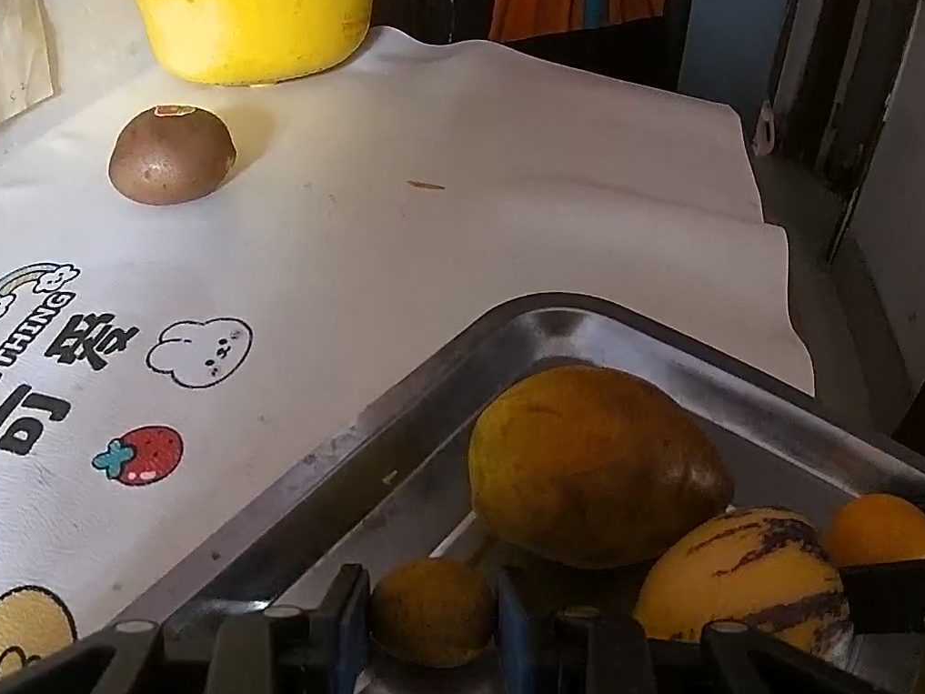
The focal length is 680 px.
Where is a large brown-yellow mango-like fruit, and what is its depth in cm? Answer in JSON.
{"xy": [588, 471], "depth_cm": 15.4}
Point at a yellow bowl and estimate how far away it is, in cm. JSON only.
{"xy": [266, 24], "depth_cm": 38.2}
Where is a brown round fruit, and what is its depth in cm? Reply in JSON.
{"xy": [175, 150], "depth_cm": 29.4}
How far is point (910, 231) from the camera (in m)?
1.084
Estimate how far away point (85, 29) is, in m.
0.404
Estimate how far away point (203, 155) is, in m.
0.302
